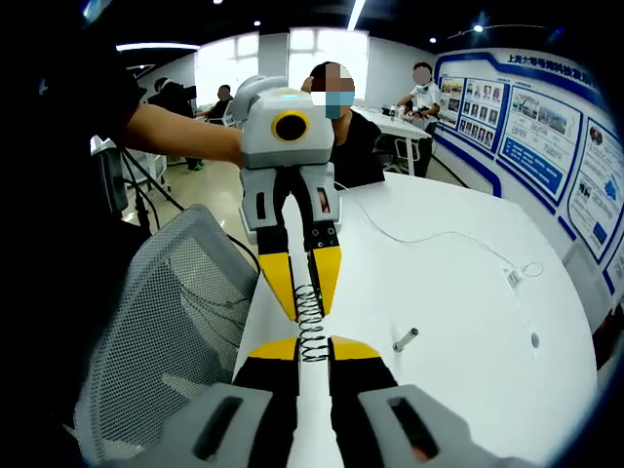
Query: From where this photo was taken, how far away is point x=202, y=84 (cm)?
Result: 323.5
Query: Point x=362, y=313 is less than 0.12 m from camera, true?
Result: No.
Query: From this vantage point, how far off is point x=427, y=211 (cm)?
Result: 53.4
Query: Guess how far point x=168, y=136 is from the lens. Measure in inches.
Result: 8.2
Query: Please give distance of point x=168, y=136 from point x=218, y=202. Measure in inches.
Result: 79.4
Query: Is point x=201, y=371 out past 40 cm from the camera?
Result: No.
